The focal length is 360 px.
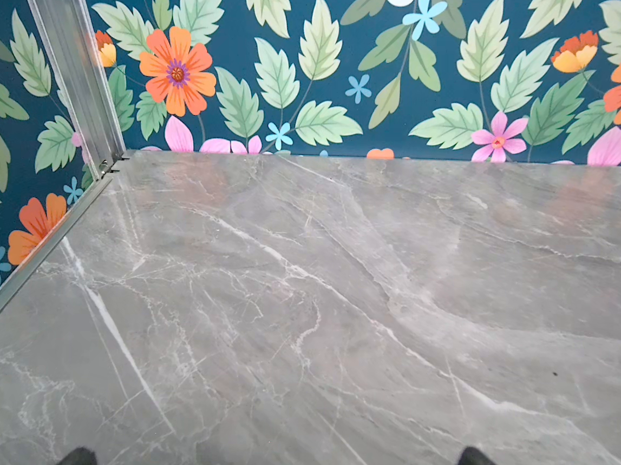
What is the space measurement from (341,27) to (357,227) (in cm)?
20.0

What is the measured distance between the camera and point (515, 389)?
218 millimetres

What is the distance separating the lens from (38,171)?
361mm

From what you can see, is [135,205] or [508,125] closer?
[135,205]

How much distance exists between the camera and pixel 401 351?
0.23 metres

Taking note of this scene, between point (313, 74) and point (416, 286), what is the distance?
254mm

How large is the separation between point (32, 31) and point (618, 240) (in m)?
0.58

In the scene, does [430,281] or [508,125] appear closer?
[430,281]

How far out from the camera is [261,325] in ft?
0.80

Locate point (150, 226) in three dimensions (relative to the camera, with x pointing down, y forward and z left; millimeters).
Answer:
(-5, 330, 151)

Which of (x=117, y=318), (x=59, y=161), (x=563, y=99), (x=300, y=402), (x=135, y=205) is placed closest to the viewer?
(x=300, y=402)

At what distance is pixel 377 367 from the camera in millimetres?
224

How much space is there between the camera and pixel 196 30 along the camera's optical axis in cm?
39.2

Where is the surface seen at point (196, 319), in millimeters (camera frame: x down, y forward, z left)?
(58, 246, 81)

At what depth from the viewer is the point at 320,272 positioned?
0.947 ft

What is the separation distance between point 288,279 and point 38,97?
1.058 feet

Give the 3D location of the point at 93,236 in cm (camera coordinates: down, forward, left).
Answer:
(0.4, 31.7, 20.0)

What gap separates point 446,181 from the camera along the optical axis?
413mm

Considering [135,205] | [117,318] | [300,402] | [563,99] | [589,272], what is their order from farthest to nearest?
[563,99]
[135,205]
[589,272]
[117,318]
[300,402]

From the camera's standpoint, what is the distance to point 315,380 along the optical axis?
214mm

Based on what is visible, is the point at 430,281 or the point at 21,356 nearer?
the point at 21,356

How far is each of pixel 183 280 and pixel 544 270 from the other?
0.29m

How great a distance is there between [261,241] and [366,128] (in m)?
0.21
